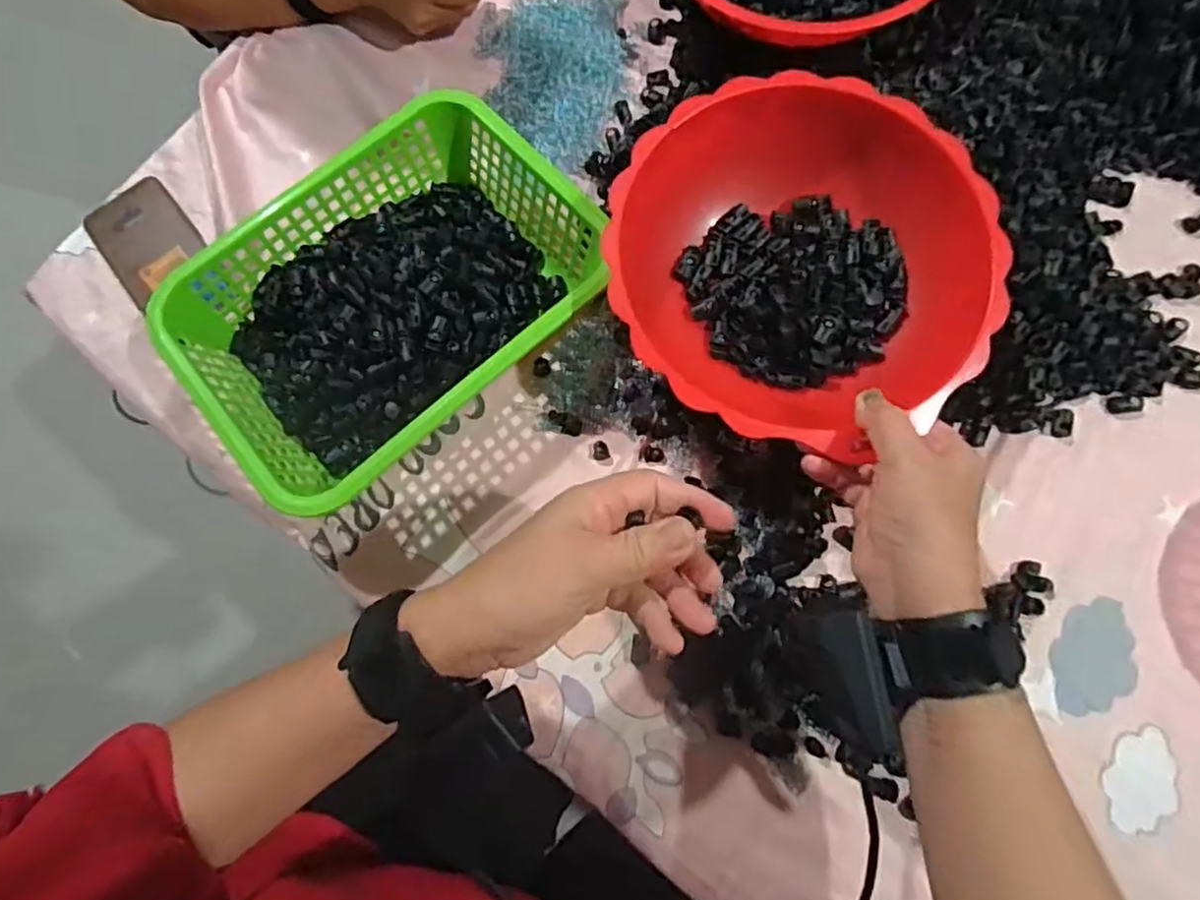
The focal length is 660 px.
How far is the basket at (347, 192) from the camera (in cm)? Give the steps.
Edges: (212, 433), (559, 171)
Actual size ≈ 32.4 cm
Size in the image = √((559 − 212)² + (433 − 171)²) = 435 px
Depth = focal length × actual size ÷ size in the image = 660 × 32.4 ÷ 435 = 49.2 cm
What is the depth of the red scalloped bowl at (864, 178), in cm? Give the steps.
Edges: (603, 256), (1012, 256)
Actual size ≈ 27.3 cm
Size in the image = 1012 − 603 = 409 px
Depth = focal length × actual size ÷ size in the image = 660 × 27.3 ÷ 409 = 44.1 cm
